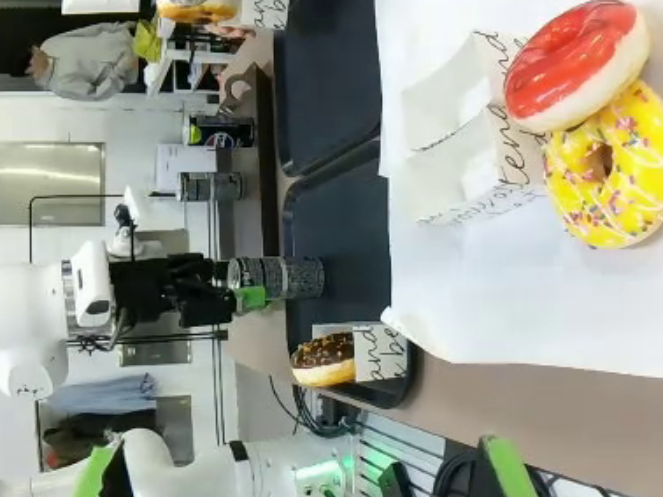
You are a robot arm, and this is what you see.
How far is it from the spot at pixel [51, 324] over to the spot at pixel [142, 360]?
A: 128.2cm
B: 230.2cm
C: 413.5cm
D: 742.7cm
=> C
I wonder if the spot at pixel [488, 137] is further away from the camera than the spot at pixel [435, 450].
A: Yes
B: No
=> B
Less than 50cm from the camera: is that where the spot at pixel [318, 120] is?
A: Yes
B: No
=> B
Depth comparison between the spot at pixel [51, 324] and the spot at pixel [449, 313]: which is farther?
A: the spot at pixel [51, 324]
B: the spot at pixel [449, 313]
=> A
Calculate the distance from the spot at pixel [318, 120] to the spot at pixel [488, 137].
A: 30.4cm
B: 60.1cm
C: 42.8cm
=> C
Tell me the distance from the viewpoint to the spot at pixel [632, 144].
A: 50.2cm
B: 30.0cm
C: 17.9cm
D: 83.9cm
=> B
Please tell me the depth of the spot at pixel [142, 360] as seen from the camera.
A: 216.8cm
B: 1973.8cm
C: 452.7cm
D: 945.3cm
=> C
